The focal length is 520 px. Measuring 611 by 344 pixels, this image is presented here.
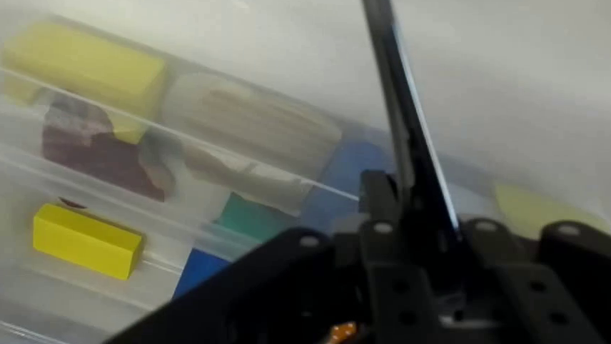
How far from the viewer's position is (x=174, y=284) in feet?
1.123

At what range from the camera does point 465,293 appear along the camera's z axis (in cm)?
11.0

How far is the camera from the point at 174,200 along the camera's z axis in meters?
0.279

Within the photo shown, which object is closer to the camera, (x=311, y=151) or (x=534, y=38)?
(x=534, y=38)

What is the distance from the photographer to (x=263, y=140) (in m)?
0.247

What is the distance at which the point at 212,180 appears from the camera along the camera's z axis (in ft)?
0.872

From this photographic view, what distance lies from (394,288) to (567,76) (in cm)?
15.9

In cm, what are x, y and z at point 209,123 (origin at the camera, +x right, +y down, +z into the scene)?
(-4.5, -2.3, 24.3)

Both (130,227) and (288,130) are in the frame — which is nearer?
(288,130)

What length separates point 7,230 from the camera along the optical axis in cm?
29.7

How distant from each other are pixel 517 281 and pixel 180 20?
0.181m

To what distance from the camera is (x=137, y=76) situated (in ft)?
0.744

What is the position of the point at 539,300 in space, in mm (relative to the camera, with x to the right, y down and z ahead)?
(43, 23, 98)

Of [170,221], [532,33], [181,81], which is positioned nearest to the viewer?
[532,33]

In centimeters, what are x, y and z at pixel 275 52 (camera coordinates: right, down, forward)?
(-1.4, -5.3, 23.0)

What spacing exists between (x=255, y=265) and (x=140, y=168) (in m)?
0.159

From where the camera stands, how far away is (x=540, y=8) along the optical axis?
0.657 ft

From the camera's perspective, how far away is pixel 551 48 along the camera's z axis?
0.210 m

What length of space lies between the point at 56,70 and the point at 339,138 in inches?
4.96

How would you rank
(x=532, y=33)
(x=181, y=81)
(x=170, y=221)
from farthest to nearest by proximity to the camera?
(x=170, y=221)
(x=181, y=81)
(x=532, y=33)

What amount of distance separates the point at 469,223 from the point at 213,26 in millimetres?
146

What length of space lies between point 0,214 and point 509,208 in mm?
263

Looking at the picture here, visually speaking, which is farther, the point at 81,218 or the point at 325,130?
the point at 81,218
